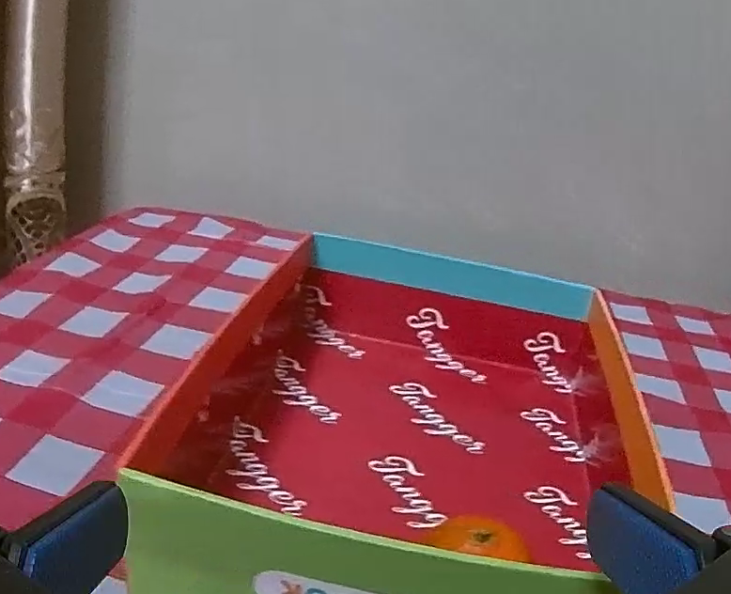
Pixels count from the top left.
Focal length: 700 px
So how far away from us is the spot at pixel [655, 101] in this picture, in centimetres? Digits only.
53.9
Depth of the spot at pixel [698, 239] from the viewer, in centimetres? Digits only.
56.9
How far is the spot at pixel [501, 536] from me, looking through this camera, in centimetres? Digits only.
20.5
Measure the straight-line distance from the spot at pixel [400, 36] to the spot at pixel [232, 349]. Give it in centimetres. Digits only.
38.0
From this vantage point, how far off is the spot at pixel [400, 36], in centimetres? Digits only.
56.2
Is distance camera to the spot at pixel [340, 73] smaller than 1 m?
Yes.
